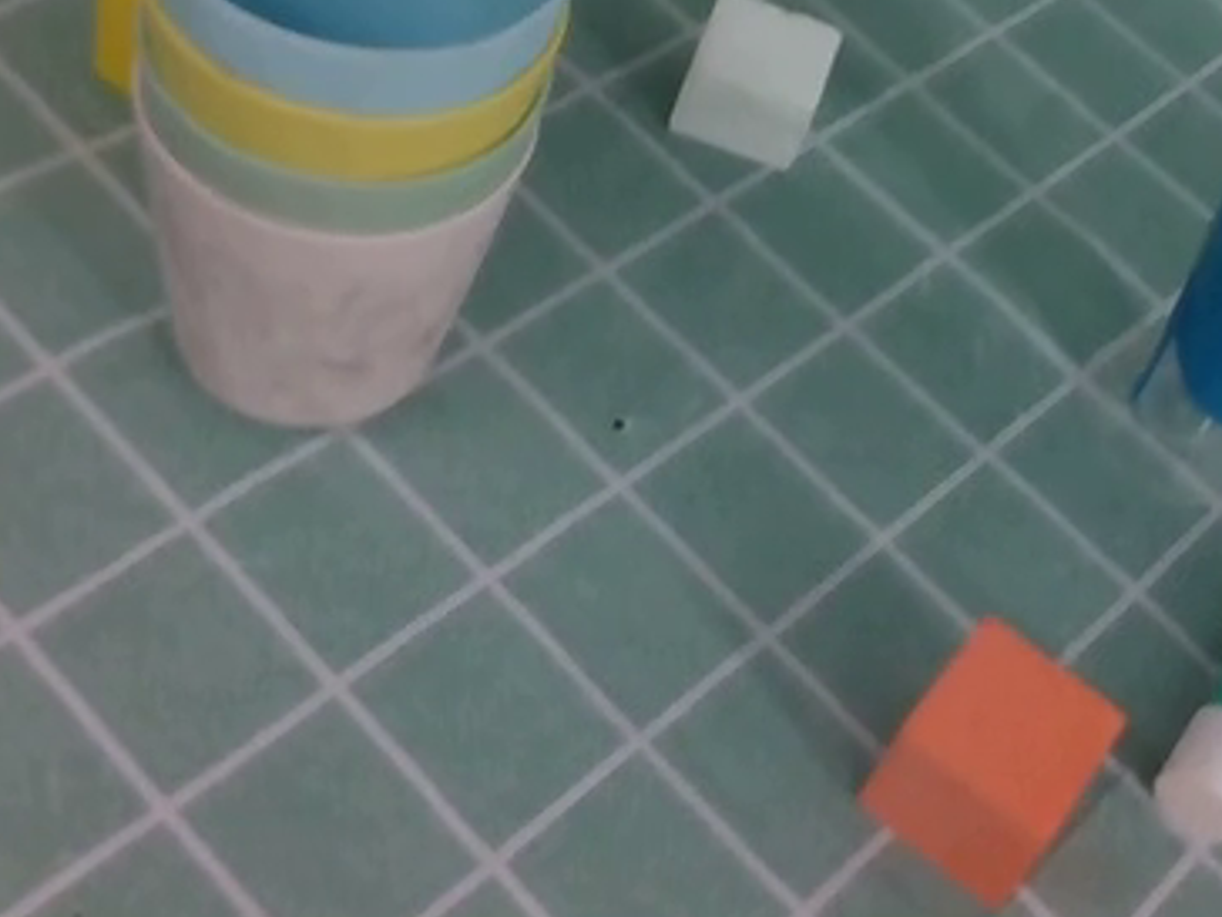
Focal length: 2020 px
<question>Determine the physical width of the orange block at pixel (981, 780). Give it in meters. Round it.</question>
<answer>about 0.03 meters</answer>
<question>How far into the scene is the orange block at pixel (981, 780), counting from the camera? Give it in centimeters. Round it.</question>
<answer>about 39 centimeters</answer>
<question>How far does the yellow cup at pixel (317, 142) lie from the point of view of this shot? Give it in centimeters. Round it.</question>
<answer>about 36 centimeters</answer>
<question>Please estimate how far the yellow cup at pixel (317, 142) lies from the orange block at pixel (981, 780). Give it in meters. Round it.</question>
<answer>about 0.18 meters</answer>
